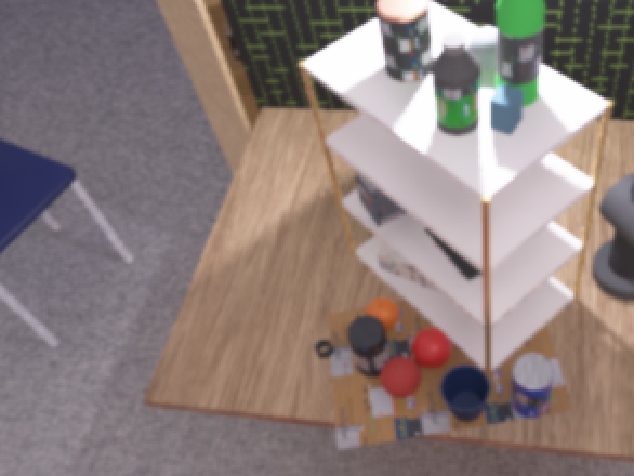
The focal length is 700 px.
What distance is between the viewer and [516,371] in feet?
3.572

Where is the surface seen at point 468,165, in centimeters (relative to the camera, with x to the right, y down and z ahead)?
(19.9, -9.4, 88.7)

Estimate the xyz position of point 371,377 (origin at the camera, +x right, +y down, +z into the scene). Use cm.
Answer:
(10.3, 25.7, 126.8)

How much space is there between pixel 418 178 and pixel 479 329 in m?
0.345

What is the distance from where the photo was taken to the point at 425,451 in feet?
6.443

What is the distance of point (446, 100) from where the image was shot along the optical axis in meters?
0.881

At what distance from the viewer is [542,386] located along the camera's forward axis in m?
1.065

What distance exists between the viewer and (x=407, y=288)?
4.467ft

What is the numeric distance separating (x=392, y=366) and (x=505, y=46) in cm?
58.7

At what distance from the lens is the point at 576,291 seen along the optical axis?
1251 millimetres

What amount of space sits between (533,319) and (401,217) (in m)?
0.314

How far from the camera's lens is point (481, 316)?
1107 mm

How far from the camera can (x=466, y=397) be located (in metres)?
1.204

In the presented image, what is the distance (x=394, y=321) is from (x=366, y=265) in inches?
6.82

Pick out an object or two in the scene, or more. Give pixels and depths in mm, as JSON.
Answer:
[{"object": "block", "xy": [505, 109], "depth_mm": 875}, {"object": "bottle", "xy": [455, 87], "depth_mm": 860}, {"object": "can", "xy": [405, 33], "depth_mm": 939}]
